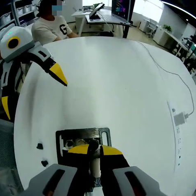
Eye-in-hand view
**Distance of point <88, 44> from the lens?
a) 378 millimeters b) 741 millimeters c) 192 millimeters**
a

**depth from camera for the dark vise @ <62, 137>
a) 154 millimeters b) 73 millimeters c) 327 millimeters d) 692 millimeters**
a

**Could you tell me how far apart point <95, 41> and the dark vise @ <62, 137> really are?
a) 210 millimeters b) 454 millimeters**
b

**How far does point <160, 106> sit from point <52, 111>?
a) 355 millimeters b) 1682 millimeters c) 773 millimeters d) 163 millimeters**
a

**nearer the camera? point <114, 66> or point <95, 41>
a) point <95, 41> b) point <114, 66>**
b

